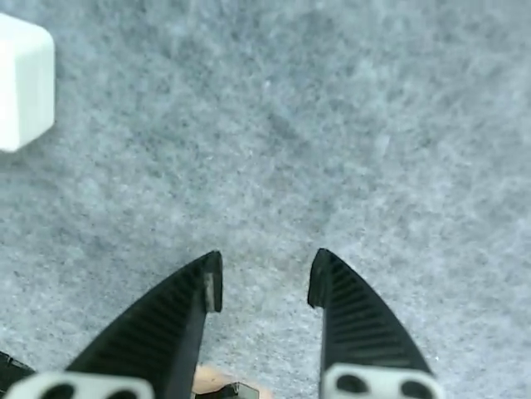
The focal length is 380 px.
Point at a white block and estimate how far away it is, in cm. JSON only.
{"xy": [25, 83], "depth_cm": 9.5}
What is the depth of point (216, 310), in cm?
11.9
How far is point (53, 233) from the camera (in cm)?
14.0
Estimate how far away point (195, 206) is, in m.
0.131
